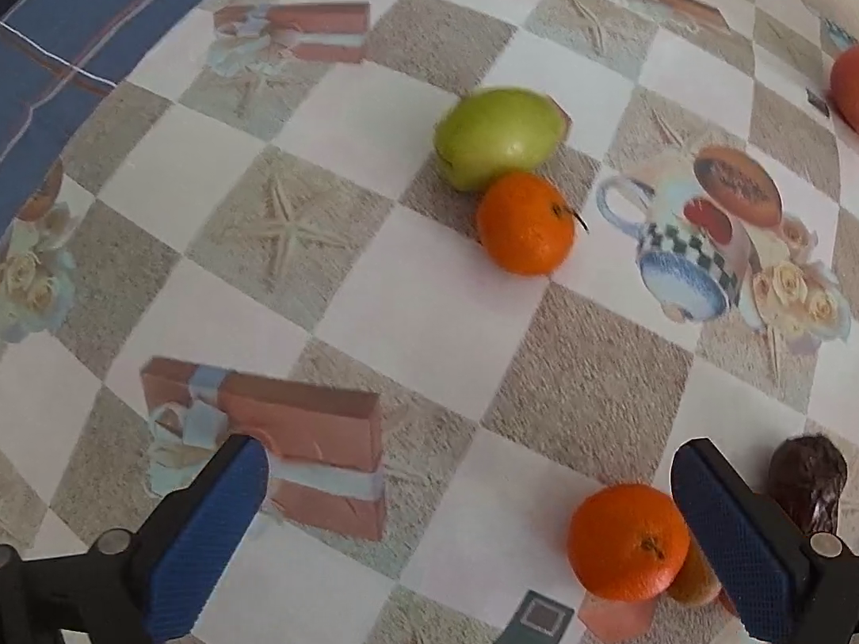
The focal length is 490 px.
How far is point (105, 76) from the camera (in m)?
0.20
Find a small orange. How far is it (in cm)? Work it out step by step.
Pixel: (525, 226)
Endpoints: (488, 188), (562, 262)
Apparent size = sqrt((562 - 488)^2 + (262 - 188)^2) = 105 px
True size ≈ 3.4 cm
Depth = focal length * true size / apparent size = 490 * 3.4 / 105 = 15.9 cm
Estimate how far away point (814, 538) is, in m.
0.06
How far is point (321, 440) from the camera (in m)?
0.15
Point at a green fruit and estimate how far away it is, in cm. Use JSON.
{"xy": [494, 132], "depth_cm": 16.0}
